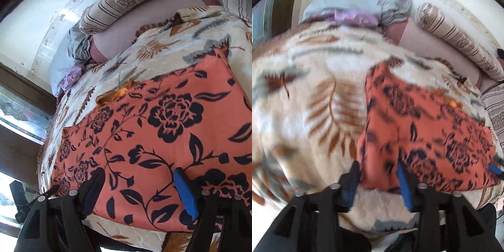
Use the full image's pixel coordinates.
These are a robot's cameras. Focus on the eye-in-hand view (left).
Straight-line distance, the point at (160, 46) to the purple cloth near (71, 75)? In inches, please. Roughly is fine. Roughly 22 in in a straight line.
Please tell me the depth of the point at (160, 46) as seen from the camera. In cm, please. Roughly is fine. About 31 cm.
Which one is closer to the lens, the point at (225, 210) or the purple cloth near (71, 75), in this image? It looks like the point at (225, 210) is nearer.
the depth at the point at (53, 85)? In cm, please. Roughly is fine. Roughly 90 cm.
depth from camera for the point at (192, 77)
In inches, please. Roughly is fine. Maybe 6 in.
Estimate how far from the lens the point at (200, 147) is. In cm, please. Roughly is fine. The camera is 10 cm from the point at (200, 147).
